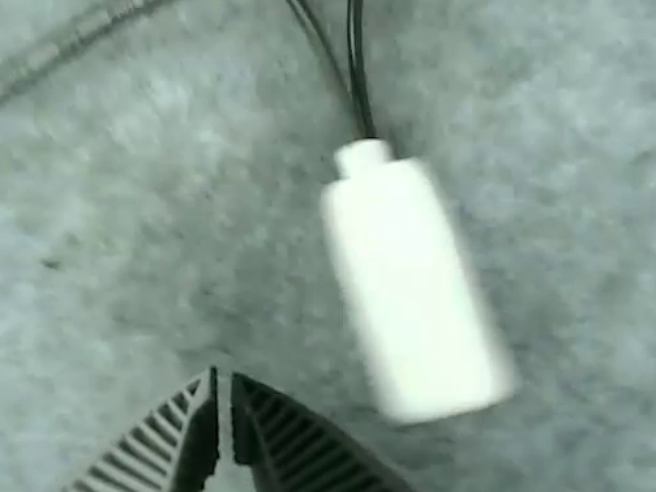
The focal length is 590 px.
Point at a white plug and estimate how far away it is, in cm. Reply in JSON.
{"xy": [438, 362], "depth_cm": 11.7}
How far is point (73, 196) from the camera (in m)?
0.139
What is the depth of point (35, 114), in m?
0.139
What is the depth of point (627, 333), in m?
0.137
